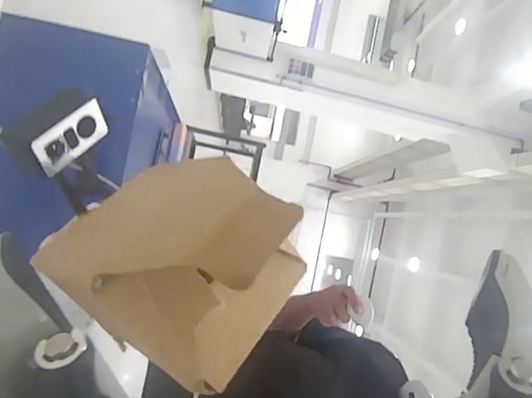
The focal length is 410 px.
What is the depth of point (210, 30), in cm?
553.7
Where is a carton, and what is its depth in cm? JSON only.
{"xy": [186, 262], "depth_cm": 13.1}
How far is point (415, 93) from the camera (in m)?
5.59
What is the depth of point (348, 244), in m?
8.21
